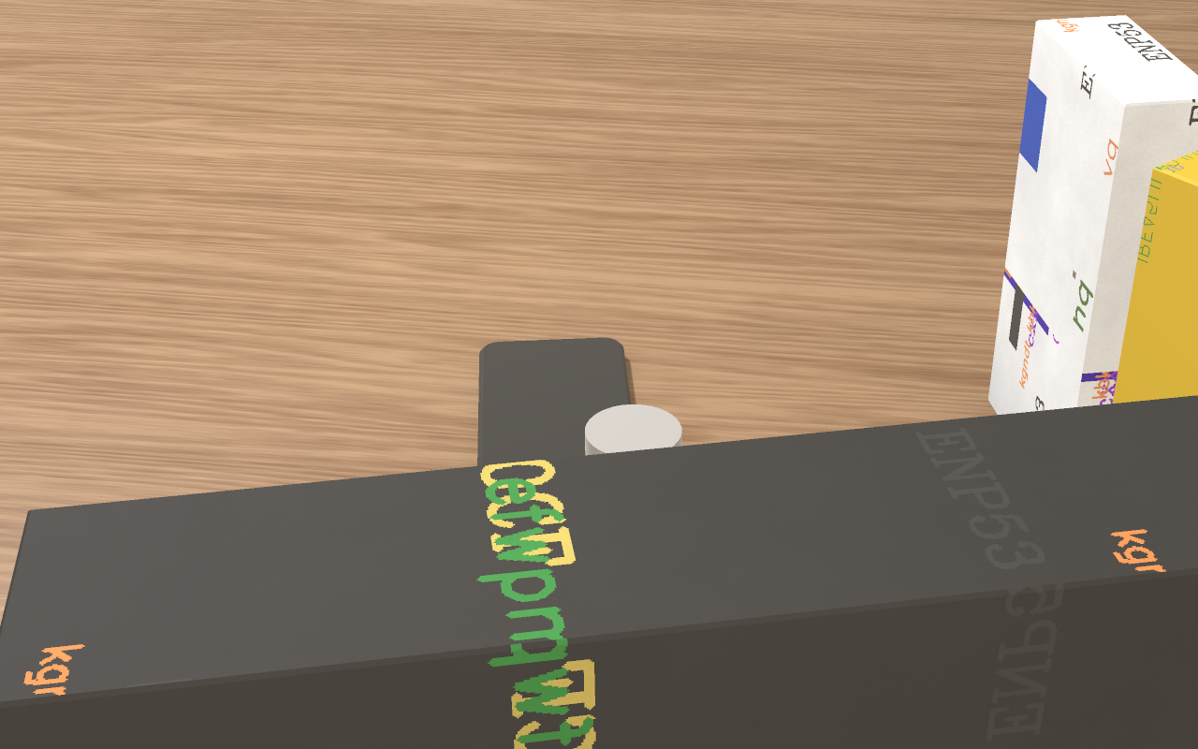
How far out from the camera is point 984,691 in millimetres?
315

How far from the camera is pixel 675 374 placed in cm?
77.7

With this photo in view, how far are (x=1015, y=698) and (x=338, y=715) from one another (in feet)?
0.420

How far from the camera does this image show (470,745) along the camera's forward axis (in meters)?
0.302

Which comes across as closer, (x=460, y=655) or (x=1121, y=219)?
(x=460, y=655)

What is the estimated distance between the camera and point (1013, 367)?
716 mm

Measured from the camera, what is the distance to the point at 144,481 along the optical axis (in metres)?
0.707

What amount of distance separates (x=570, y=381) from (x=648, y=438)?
25.3 centimetres

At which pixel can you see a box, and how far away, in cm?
(1083, 206), 62.6 cm

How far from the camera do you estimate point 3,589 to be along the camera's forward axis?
646 millimetres

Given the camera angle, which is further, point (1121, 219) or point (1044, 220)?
point (1044, 220)

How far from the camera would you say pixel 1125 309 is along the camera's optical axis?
62.7 cm

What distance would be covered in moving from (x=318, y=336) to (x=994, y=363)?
32.3 cm

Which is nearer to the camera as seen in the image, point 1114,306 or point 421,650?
point 421,650

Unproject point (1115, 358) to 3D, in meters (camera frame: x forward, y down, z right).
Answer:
(0.638, -0.006, 0.199)

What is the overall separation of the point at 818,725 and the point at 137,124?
0.837m

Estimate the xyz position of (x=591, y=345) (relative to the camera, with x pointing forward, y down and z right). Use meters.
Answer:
(0.784, -0.014, -0.004)

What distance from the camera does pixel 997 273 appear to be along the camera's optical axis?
2.813ft
